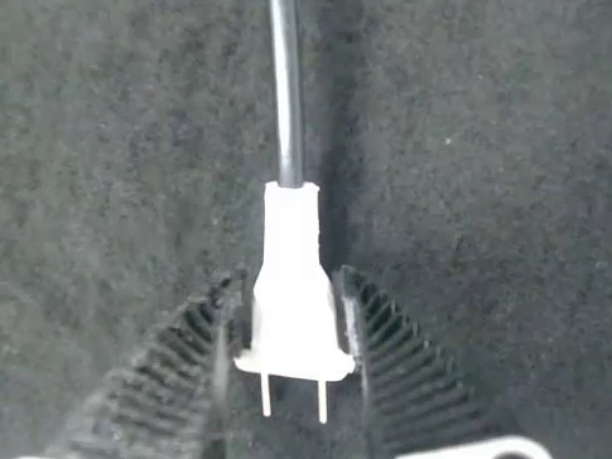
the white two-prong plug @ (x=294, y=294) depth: 11.2cm
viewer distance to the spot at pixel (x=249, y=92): 12.3cm
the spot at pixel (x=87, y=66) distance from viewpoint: 12.4cm
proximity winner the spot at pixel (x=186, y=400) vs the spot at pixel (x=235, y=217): The spot at pixel (x=186, y=400)
